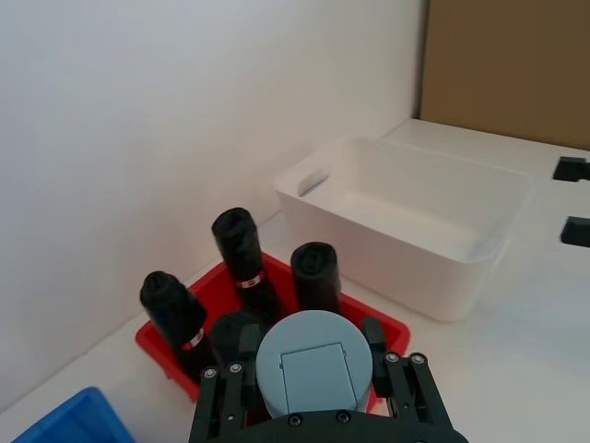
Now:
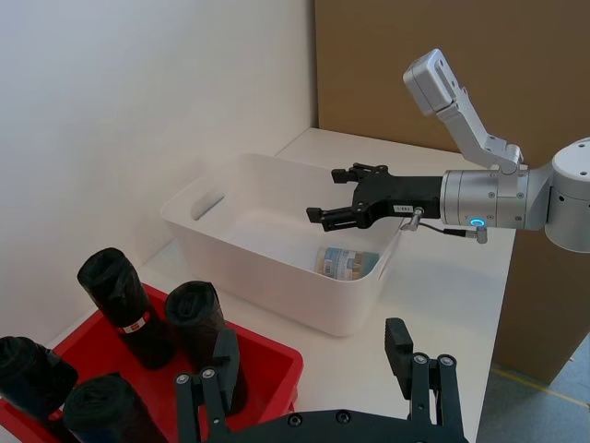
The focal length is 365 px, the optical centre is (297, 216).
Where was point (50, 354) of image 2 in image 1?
[189, 292]
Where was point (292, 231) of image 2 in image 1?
[392, 216]
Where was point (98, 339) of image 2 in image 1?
[214, 292]
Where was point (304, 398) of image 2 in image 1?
hidden
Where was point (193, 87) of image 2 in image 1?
[307, 70]
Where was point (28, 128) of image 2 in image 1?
[173, 100]
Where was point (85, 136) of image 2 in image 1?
[215, 110]
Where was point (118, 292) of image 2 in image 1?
[244, 246]
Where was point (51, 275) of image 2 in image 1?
[177, 233]
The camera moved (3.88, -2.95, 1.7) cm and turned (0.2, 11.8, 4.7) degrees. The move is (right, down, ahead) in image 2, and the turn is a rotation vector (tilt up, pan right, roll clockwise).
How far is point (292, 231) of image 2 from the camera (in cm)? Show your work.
In image 1: (392, 216)
Lens distortion: small
With the camera's turn undone = (392, 216) rotated by (-0.2, -11.8, -4.7) degrees = (315, 213)
Shift in x = 315 - 292 = 23 px
Pixels from centre = 315 - 297 = 18 px
Depth = (focal length · move right - pixels from centre · move ahead) / shift = (365 · 3.88 - 18 · 1.7) / 23 = (1416.2 - 30.6) / 23 = 1385.6 / 23 = 60.2 cm
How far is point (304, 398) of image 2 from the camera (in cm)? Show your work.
In image 1: hidden, so can't triangulate
Estimated depth ≈ 38.2 cm
